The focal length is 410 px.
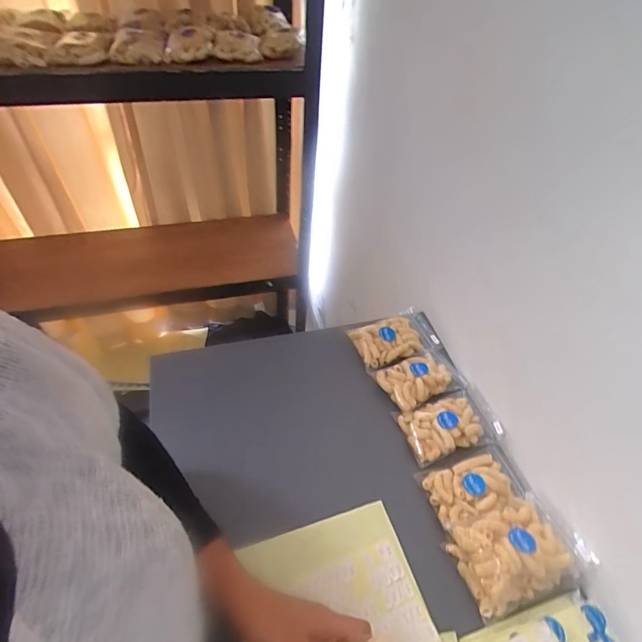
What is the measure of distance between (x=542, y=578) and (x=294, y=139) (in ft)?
2.876

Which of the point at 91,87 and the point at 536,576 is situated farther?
the point at 91,87

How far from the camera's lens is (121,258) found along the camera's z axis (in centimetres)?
113.3

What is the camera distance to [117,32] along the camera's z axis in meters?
0.651

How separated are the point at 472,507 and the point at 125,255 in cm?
104.2

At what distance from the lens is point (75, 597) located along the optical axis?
0.717 feet

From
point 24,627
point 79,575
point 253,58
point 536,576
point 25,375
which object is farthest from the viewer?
point 253,58

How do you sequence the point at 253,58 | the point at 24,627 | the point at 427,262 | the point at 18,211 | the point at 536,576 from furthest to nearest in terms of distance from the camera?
1. the point at 427,262
2. the point at 18,211
3. the point at 253,58
4. the point at 536,576
5. the point at 24,627

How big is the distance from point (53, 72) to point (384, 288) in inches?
48.26

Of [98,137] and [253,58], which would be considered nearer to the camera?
[253,58]

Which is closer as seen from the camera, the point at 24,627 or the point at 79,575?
the point at 24,627

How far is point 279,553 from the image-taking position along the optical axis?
0.495 meters

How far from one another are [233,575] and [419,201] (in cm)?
118.7

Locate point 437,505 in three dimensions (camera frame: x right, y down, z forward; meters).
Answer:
(0.150, 0.239, 0.529)

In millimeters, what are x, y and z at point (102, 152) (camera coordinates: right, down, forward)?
(-503, -387, 945)

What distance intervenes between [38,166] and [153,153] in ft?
0.875

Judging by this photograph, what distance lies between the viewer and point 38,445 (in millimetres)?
231

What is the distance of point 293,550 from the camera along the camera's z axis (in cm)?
49.7

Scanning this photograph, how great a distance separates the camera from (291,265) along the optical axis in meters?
1.126

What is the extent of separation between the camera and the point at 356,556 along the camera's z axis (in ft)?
1.606

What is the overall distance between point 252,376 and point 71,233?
2.551ft

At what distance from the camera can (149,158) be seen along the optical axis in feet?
3.146

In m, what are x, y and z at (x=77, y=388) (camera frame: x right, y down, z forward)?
(-0.168, 0.047, 0.284)
